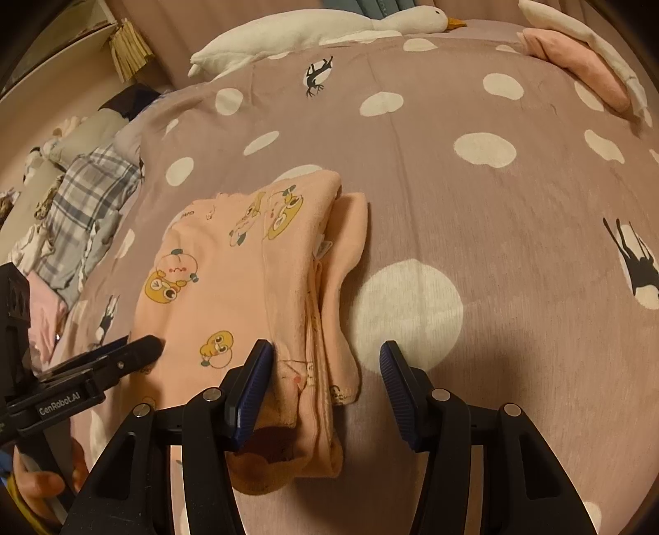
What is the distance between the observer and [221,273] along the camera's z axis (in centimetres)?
16.6

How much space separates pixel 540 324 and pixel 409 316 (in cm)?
7.5

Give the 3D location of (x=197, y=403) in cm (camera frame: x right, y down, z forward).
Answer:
(-4.2, 3.9, 6.8)

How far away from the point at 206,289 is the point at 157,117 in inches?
24.13

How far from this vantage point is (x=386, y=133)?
250 millimetres

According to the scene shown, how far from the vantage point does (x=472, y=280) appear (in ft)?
0.415

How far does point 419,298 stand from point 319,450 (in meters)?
0.093

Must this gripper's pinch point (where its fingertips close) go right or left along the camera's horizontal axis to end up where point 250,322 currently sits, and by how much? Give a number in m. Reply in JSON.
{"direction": "left", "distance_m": 0.044}

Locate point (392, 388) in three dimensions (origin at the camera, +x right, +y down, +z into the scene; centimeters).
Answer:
(2.5, 4.1, 9.2)

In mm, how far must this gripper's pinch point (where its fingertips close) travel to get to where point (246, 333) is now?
47

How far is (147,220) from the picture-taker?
38.4 cm

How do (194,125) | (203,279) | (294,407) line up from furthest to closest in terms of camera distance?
(194,125)
(203,279)
(294,407)

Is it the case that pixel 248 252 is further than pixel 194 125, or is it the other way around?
pixel 194 125

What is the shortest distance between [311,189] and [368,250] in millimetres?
54

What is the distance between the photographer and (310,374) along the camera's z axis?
0.106 m

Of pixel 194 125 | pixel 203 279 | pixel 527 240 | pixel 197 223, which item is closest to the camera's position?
pixel 527 240

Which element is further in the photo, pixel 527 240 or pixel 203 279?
pixel 203 279

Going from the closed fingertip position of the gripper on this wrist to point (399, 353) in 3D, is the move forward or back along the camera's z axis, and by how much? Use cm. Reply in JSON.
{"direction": "back", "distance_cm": 2.7}

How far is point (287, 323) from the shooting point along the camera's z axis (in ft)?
0.363

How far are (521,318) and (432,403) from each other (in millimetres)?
78

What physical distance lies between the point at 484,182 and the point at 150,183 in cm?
57.8

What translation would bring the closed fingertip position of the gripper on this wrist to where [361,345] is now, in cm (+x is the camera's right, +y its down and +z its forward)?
(1.6, -0.4, 0.2)

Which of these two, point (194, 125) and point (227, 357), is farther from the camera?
point (194, 125)

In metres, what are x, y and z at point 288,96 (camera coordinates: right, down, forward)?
(-0.075, -0.355, 0.382)

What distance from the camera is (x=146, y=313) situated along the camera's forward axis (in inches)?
6.17

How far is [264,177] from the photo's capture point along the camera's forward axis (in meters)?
0.288

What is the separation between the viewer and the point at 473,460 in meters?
0.079
